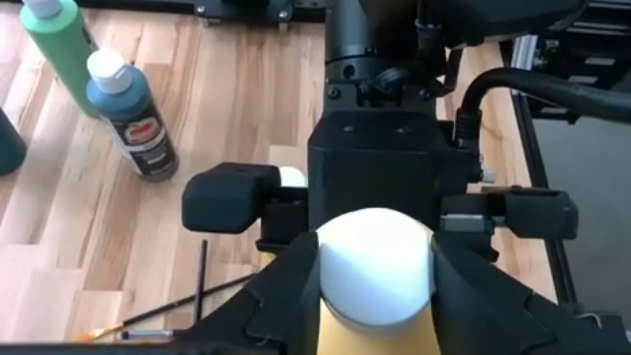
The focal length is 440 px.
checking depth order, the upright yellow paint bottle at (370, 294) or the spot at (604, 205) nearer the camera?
The upright yellow paint bottle at (370, 294)
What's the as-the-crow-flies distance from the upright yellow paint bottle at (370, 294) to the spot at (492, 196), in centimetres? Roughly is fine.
~13 centimetres
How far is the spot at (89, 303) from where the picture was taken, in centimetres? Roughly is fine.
~42 centimetres
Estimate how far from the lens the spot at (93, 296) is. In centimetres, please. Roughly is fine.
~43 centimetres
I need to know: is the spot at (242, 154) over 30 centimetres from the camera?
Yes
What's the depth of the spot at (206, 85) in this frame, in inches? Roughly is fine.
~22 inches
